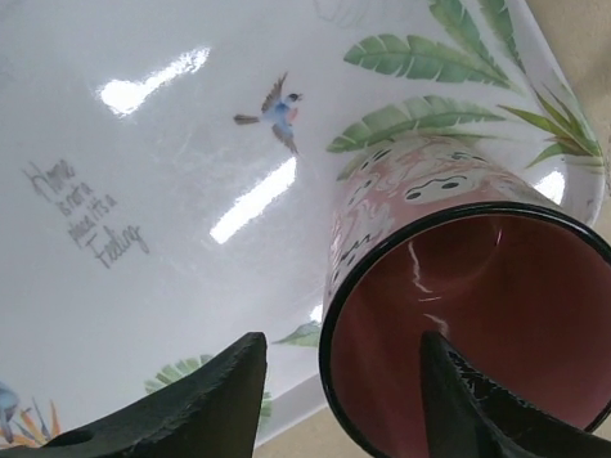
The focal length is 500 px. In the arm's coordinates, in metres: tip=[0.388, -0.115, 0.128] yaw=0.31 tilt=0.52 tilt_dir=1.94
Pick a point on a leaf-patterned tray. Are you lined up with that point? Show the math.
Leaf-patterned tray: pixel (165, 116)
Spot straight below the gripper: (342, 343)
Error right in the image ≈ -0.087 m
Error up in the image ≈ 0.060 m
Image right, in the arm's axes = (cos(yaw), sin(yaw)) = (cos(0.31), sin(0.31)) = (0.952, 0.305)
Image up, in the arm's axes = (-sin(yaw), cos(yaw)) = (-0.305, 0.952)
Move = error right × image right + error up × image up = -0.087 × (0.952, 0.305) + 0.060 × (-0.305, 0.952) = (-0.101, 0.031) m
New position = tip + move = (0.388, -0.115) + (-0.101, 0.031) = (0.287, -0.084) m
Length of the move = √((-0.101)² + 0.031²) = 0.106 m
Lined up (within 0.02 m)? 0.106 ≥ 0.02, so no
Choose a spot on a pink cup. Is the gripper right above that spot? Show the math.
Pink cup: pixel (448, 247)
Spot straight below the gripper: (342, 343)
Error right in the image ≈ 0.043 m
Error up in the image ≈ 0.001 m
Image right, in the arm's axes = (cos(yaw), sin(yaw)) = (cos(0.31), sin(0.31)) = (0.952, 0.305)
Image up, in the arm's axes = (-sin(yaw), cos(yaw)) = (-0.305, 0.952)
Move = error right × image right + error up × image up = 0.043 × (0.952, 0.305) + 0.001 × (-0.305, 0.952) = (0.041, 0.014) m
New position = tip + move = (0.388, -0.115) + (0.041, 0.014) = (0.429, -0.101) m
Length of the move = √(0.041² + 0.014²) = 0.043 m
Lined up (within 0.02 m)? 0.043 ≥ 0.02, so no
